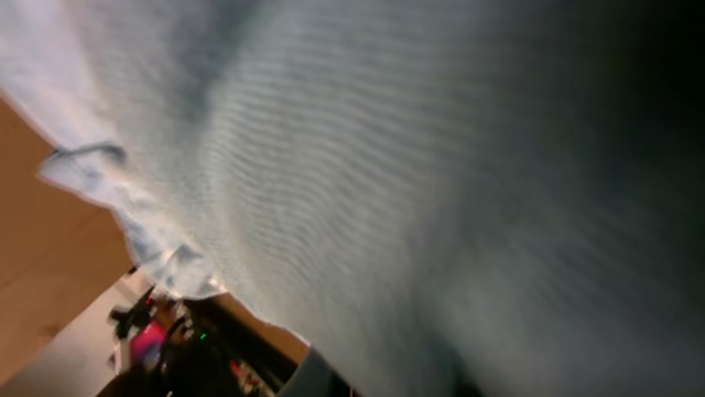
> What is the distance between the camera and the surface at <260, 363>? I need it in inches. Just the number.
14.6
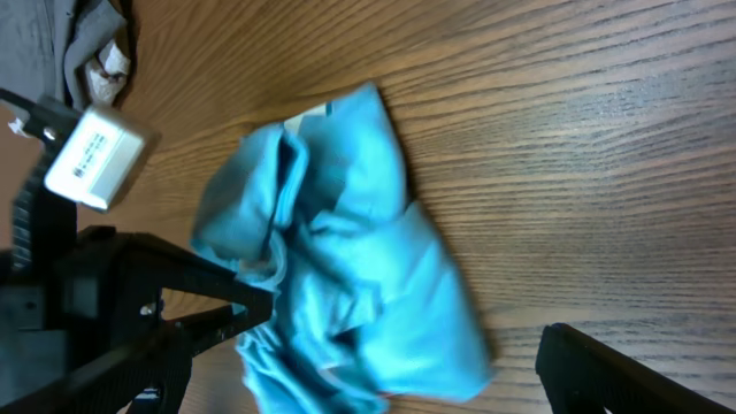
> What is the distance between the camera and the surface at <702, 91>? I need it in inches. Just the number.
6.2
